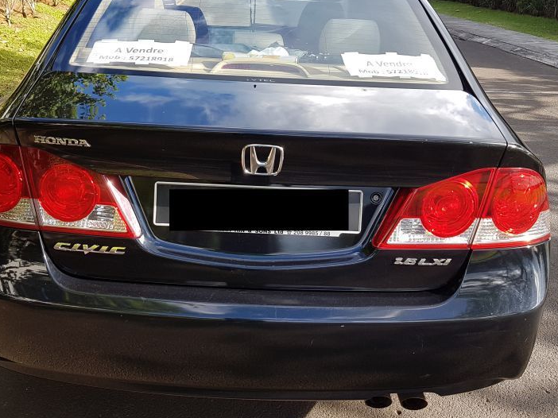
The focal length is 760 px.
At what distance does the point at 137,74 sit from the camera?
2.52 meters

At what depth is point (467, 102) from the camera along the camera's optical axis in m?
2.50

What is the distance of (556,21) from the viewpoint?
80.4 ft

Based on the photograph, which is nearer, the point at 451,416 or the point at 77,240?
the point at 77,240

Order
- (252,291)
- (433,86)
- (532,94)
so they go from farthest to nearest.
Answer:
(532,94)
(433,86)
(252,291)

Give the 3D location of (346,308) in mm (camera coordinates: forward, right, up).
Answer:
(2161, 191, -280)

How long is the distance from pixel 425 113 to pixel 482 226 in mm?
388

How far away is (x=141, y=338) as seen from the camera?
2.14 meters

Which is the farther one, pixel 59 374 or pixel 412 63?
pixel 412 63

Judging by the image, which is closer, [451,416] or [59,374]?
[59,374]

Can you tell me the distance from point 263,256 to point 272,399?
0.43 metres

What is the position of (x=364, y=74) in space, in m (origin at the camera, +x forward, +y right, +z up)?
(2.71, 0.30, 0.48)

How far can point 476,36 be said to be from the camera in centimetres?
1946

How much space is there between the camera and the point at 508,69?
13433 mm

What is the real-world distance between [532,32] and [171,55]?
65.3 feet

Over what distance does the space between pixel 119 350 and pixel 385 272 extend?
79cm

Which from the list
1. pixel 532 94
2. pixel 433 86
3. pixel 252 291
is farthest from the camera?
pixel 532 94

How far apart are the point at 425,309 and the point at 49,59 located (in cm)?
155

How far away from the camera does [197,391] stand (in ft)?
7.33

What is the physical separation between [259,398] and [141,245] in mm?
566

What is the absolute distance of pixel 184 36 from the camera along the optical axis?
301cm

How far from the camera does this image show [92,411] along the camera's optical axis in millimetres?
2751

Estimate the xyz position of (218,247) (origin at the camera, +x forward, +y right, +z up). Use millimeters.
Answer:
(2182, -171, -110)
